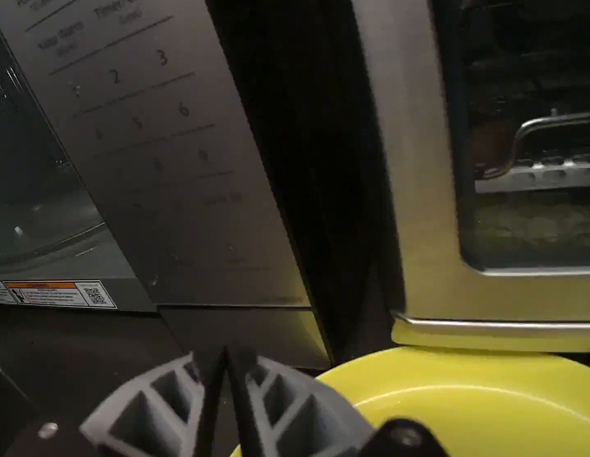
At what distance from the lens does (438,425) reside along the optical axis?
16.7 centimetres

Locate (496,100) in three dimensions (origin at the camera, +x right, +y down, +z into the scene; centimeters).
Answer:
(5.8, -3.6, 11.6)

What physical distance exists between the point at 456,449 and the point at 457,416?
0.047 feet

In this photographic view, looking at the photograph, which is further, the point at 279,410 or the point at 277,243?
the point at 277,243

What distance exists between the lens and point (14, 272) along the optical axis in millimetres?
309

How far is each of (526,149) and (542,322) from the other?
0.06 m

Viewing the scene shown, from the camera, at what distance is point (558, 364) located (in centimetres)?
15.6

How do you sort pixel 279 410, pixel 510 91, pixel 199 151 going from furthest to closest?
pixel 199 151 → pixel 510 91 → pixel 279 410

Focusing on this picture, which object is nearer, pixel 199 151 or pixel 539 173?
pixel 199 151

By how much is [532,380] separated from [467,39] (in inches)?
5.31

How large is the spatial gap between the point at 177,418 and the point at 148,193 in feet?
0.32

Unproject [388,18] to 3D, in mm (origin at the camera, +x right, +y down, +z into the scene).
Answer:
(25, -54, 103)

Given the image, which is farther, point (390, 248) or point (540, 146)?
point (390, 248)

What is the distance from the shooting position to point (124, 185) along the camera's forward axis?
0.15 metres

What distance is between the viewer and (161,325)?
27.3 cm

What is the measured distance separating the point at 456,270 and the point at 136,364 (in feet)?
0.67

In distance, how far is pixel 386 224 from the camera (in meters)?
0.14

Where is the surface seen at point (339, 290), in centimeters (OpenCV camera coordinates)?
(2.1, 2.8, 18.5)

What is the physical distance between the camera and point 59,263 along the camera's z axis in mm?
295

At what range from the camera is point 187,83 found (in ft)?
0.40

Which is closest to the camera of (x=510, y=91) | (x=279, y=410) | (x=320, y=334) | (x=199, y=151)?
(x=279, y=410)

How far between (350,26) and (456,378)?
0.15 meters

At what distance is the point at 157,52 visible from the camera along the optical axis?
11.9cm
